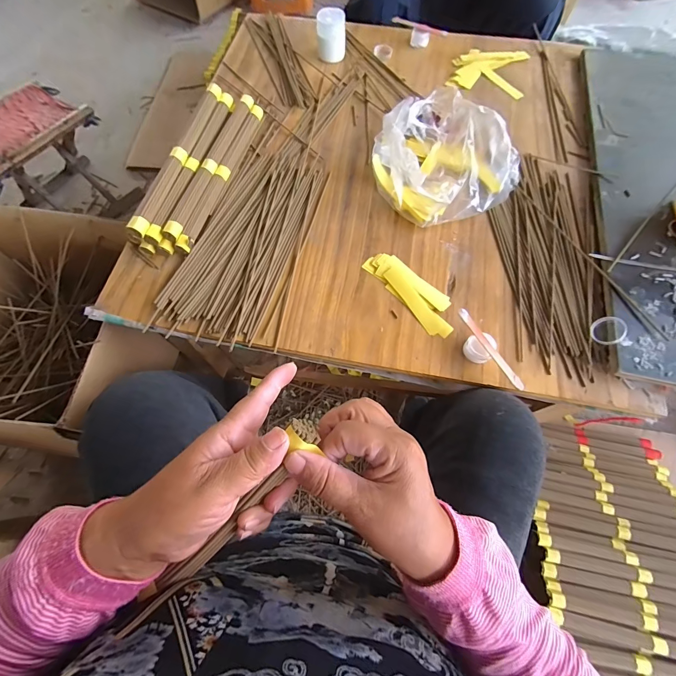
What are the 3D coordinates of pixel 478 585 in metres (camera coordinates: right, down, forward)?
(0.086, 0.151, 0.207)

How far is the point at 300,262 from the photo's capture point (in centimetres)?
50.6

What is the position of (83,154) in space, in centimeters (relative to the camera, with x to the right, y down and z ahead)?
(-87.3, -63.0, 115.7)

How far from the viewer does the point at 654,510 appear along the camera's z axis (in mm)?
677

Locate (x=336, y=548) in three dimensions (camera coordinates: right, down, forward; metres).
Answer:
(-0.001, 0.199, 0.320)

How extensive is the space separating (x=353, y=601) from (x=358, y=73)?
83.4 cm

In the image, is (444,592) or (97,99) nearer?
(444,592)

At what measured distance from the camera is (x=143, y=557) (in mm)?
196

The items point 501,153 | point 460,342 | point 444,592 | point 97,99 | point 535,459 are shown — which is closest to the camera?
point 444,592

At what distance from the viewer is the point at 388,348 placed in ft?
1.502

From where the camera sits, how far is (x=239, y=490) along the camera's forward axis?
0.648 ft

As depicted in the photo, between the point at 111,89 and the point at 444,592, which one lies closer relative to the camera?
the point at 444,592

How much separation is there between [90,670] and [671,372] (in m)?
0.610

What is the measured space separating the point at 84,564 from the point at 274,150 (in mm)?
605

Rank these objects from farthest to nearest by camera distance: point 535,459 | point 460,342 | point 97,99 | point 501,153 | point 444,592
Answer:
point 97,99
point 501,153
point 460,342
point 535,459
point 444,592

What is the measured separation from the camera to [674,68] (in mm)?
636

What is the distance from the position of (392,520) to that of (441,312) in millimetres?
330

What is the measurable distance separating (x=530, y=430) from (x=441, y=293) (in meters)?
0.208

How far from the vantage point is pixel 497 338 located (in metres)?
0.462

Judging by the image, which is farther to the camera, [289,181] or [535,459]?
[289,181]

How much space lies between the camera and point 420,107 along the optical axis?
0.558m

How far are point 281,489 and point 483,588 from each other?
0.455ft

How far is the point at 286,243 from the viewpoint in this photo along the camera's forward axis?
0.515 meters
